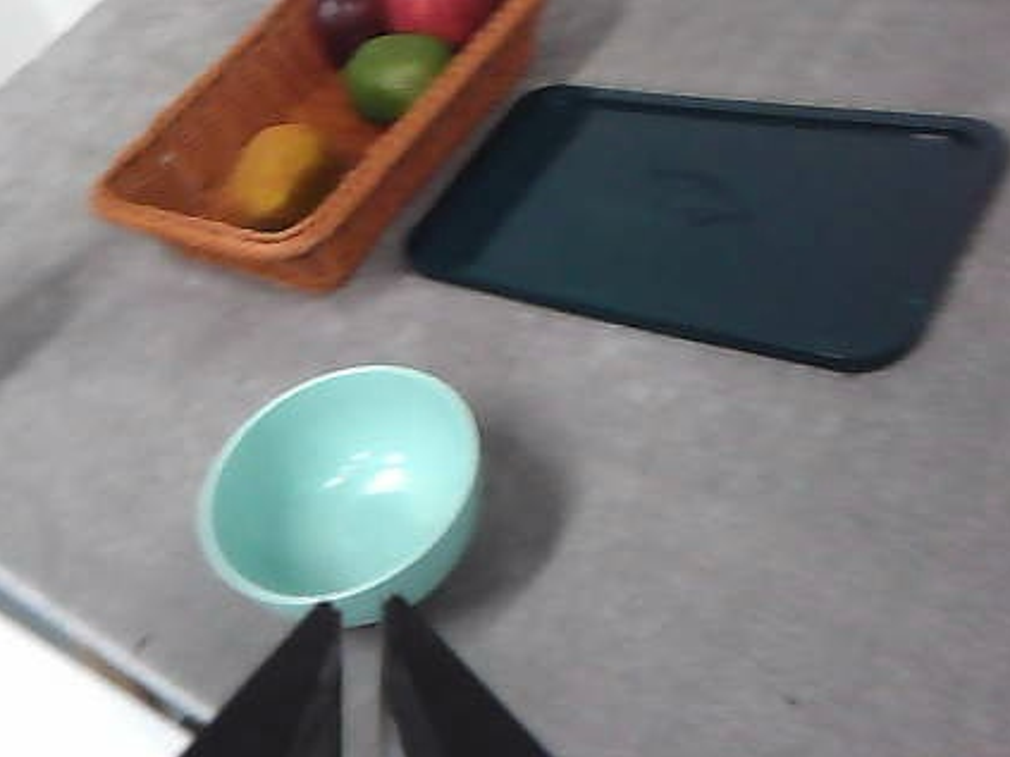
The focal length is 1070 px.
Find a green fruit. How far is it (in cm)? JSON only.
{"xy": [392, 68], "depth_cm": 63.8}
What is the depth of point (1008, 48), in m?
0.56
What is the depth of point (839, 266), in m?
0.49
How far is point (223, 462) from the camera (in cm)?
49.1
